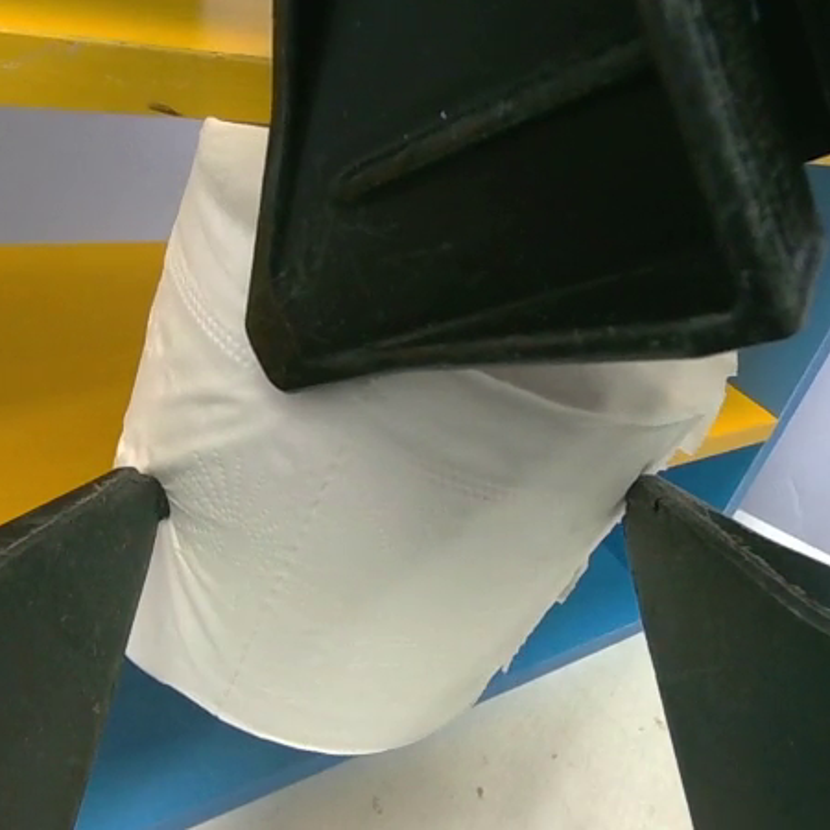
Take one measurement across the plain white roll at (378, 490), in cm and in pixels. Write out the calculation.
Actual size: about 8.9 cm
Endpoints: (139, 374), (570, 583)
Apparent size = sqrt((570 - 139)^2 + (583 - 374)^2) = 479 px
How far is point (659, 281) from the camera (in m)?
0.07
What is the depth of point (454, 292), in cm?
8.9
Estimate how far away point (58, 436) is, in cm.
24.4
